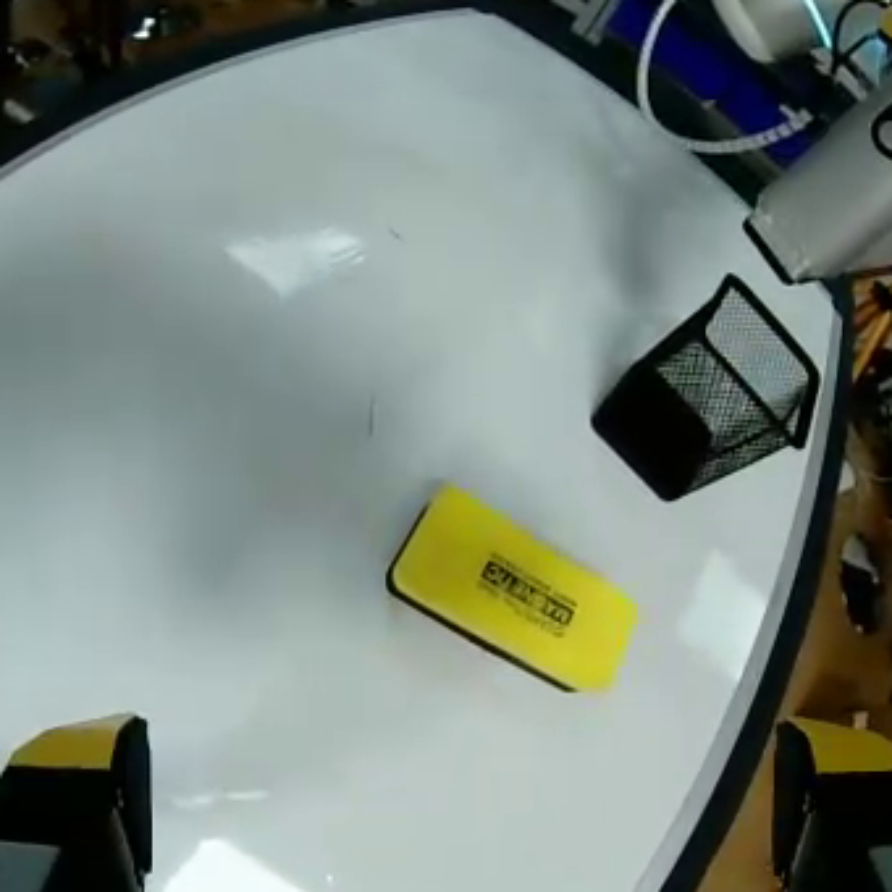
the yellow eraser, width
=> 5 centimetres
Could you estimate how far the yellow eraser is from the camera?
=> 22 centimetres
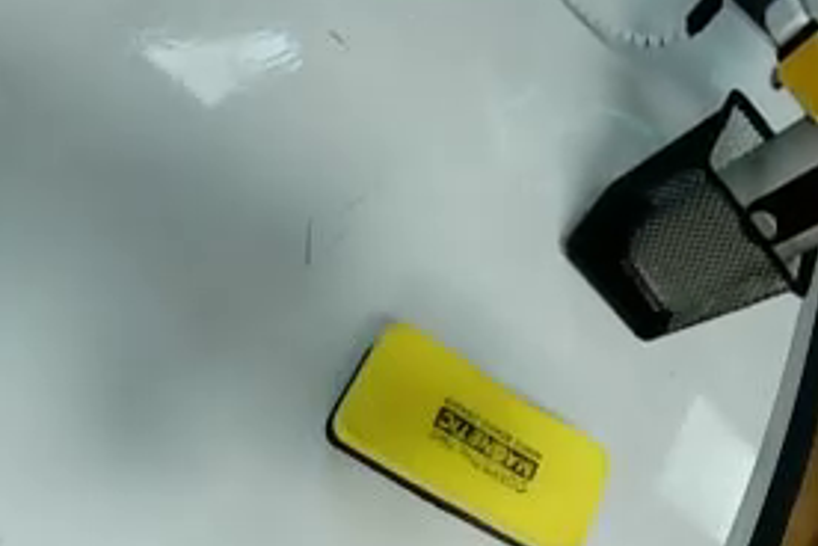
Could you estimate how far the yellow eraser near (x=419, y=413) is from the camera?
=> 22 centimetres
